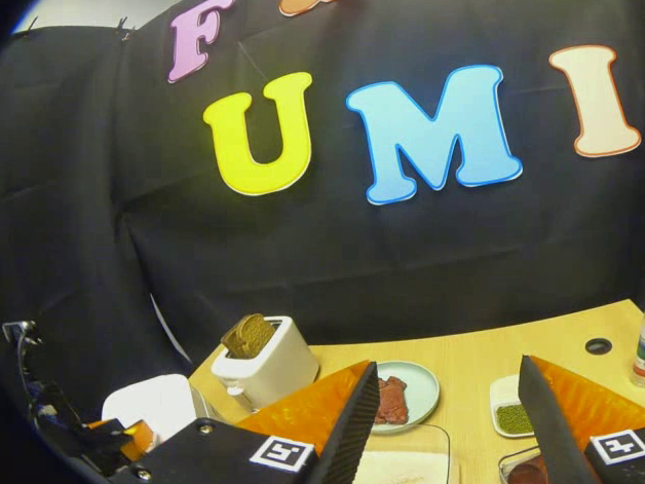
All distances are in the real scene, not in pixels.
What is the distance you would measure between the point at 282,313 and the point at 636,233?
37.71 inches

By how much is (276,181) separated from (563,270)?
73.1cm

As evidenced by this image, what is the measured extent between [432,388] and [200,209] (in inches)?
30.37

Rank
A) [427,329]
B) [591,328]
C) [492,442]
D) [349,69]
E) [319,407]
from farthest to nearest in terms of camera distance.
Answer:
[427,329], [349,69], [591,328], [492,442], [319,407]

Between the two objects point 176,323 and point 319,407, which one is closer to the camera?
point 319,407

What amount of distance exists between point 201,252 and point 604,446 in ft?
3.276

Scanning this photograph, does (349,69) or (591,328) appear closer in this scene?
(591,328)

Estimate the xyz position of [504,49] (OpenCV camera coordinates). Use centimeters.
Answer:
(35.6, -48.5, 52.3)

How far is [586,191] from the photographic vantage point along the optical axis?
0.536 meters

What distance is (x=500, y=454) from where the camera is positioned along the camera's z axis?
0.336 meters

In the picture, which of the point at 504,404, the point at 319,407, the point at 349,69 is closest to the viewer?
the point at 319,407

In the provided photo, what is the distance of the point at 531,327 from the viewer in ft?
1.907

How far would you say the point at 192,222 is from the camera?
925 mm

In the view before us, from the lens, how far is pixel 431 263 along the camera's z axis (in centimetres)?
72.2

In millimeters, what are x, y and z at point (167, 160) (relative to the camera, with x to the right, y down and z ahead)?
(-485, -250, 885)

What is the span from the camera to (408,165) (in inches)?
26.82

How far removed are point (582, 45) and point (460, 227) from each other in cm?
58.4

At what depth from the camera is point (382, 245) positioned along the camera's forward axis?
75.2 centimetres

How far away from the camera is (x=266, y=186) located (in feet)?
2.663

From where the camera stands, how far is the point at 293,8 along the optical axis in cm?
66.8

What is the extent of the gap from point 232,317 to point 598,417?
100.9 cm

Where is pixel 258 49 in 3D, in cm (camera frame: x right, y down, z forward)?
(-22.0, -54.8, 72.7)

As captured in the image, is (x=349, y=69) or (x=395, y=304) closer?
(x=349, y=69)
